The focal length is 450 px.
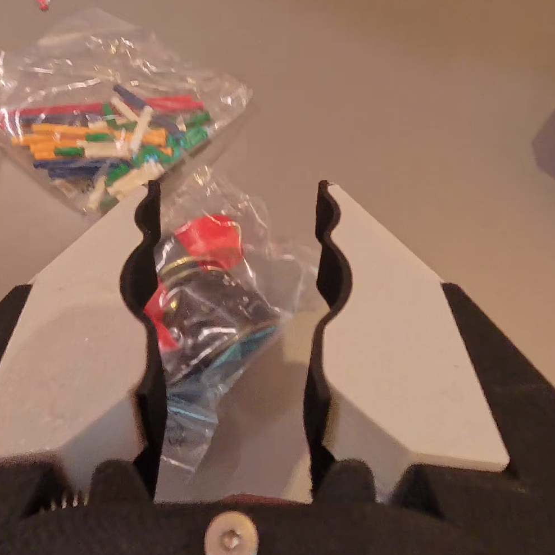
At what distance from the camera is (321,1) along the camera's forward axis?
12.17 inches

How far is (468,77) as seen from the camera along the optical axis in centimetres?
29.4

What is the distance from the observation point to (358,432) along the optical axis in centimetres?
7.2

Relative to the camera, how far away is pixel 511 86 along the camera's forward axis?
29.2 centimetres

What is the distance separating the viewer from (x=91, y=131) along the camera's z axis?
10.38 inches

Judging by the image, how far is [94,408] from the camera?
6.8cm

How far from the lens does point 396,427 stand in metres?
0.070

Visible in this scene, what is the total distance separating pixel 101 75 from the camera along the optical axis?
0.938ft
